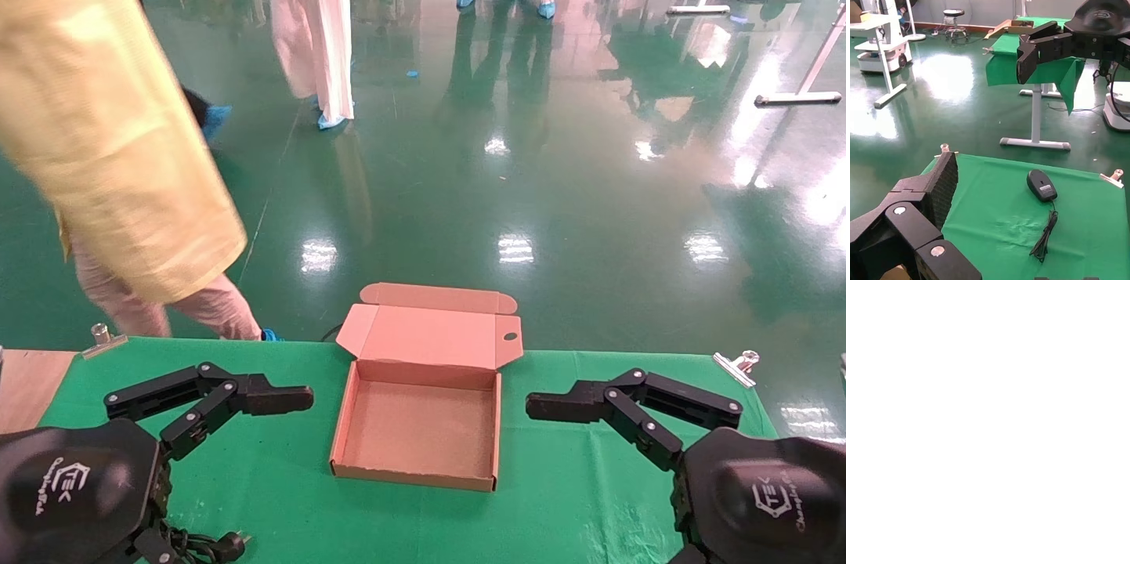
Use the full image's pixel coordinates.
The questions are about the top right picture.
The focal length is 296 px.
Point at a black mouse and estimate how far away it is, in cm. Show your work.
Pixel: (1042, 184)
Edge pixels: (1031, 192), (1049, 179)
Size in pixels = √((1049 − 1031)² + (192 − 179)²) = 22 px
True size ≈ 6.0 cm
Depth = focal length × true size ÷ size in pixels = 296 × 6.0 ÷ 22 = 80.7 cm
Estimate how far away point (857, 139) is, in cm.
225.8
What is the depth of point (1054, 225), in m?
0.713
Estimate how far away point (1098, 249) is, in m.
0.668
